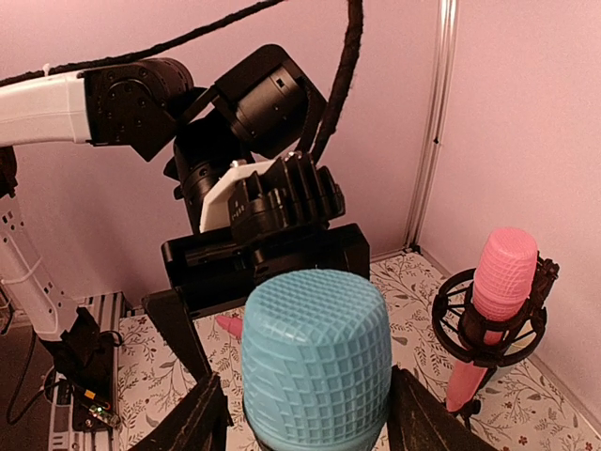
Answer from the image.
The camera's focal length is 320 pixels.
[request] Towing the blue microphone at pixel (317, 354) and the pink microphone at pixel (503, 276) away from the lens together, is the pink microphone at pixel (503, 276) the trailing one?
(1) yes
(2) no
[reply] 2
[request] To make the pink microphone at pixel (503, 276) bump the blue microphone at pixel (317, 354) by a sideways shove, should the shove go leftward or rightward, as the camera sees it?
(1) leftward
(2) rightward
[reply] 1
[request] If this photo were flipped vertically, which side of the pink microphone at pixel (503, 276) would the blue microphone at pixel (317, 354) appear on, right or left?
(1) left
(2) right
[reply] 1
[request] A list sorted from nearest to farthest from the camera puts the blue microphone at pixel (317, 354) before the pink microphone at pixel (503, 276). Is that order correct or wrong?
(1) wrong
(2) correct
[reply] 2
